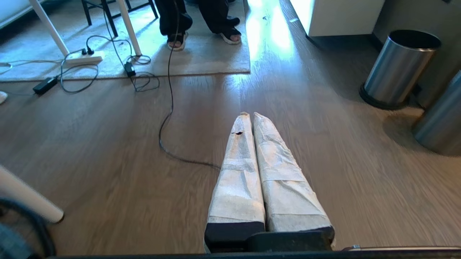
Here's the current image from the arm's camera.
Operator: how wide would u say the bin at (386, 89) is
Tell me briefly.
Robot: roughly 0.6 ft
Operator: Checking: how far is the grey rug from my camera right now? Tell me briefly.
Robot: Looks like 5.0 ft.
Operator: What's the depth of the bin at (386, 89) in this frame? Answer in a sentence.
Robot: It's roughly 3.5 ft from the lens.
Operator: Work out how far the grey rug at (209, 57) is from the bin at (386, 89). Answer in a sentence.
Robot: They're about 3.3 ft apart.
